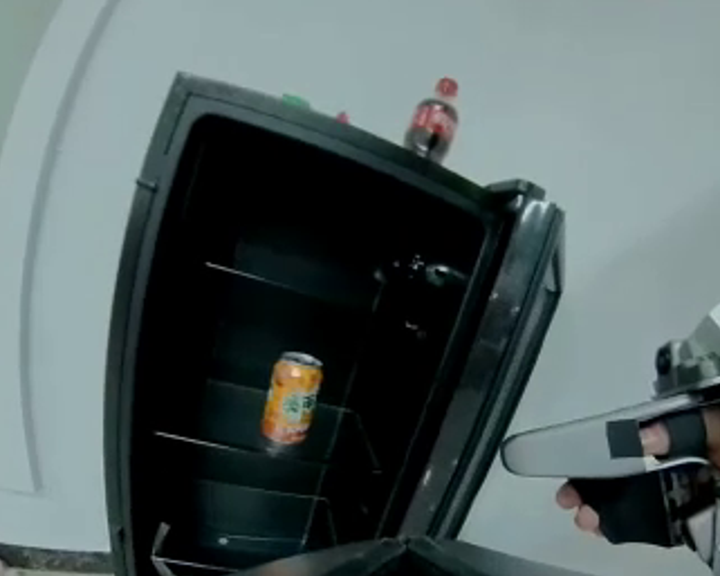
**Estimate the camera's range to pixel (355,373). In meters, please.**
0.677m

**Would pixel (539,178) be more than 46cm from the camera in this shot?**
yes

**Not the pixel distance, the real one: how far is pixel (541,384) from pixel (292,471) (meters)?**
0.576m

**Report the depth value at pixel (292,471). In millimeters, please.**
665mm

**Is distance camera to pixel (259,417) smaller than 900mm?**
yes

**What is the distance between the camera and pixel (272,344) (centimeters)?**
63.6cm

